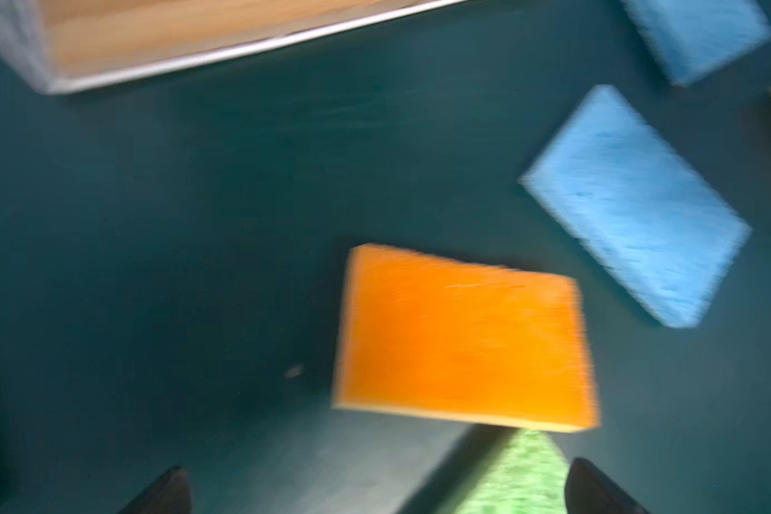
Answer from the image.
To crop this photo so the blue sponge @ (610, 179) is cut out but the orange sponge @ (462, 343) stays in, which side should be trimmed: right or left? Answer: right
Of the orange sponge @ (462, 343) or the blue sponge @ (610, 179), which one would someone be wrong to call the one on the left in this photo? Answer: the blue sponge
